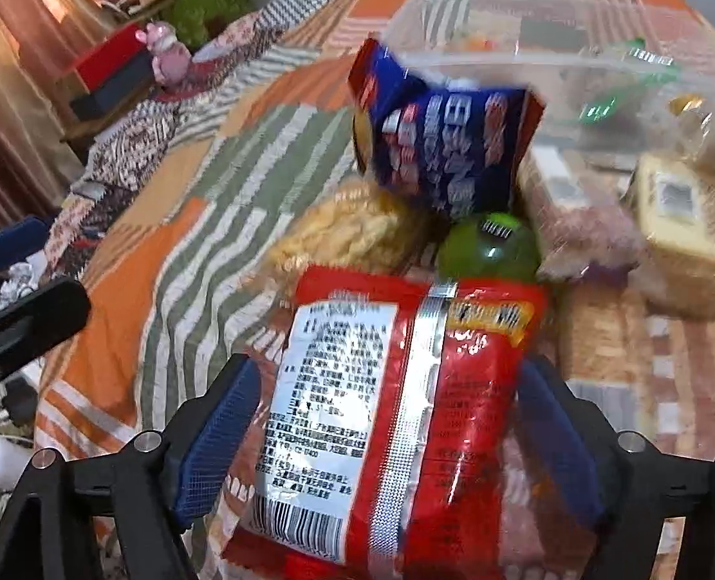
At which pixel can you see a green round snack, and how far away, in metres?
(488, 246), 0.128 metres

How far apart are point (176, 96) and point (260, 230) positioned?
2.795 feet

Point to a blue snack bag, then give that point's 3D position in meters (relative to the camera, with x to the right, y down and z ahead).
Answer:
[443, 143], at (0.027, -0.045, 0.116)

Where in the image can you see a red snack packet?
[398,425]

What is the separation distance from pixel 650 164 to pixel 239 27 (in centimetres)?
124.0

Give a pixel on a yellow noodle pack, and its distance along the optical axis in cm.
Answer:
(347, 227), 16.6 cm

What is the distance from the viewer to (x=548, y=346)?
0.402 feet

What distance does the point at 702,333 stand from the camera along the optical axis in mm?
119

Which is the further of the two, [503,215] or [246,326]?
[246,326]

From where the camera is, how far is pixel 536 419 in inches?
3.41

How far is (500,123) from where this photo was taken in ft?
0.343

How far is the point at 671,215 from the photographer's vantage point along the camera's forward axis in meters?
0.116

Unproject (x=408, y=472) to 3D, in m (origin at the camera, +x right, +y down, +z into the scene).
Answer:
(0.012, 0.046, 0.091)

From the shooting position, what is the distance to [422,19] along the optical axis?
0.259m

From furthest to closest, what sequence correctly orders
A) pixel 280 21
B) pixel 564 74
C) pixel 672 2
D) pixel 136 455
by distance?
1. pixel 280 21
2. pixel 672 2
3. pixel 564 74
4. pixel 136 455

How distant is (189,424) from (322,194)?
0.191 metres

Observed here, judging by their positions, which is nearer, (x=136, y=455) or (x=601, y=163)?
(x=136, y=455)

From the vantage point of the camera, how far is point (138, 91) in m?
0.916

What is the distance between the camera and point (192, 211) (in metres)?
0.278

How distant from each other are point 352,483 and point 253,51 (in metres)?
1.076

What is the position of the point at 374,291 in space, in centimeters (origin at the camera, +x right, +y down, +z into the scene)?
(0.5, 0.0, 11.9)
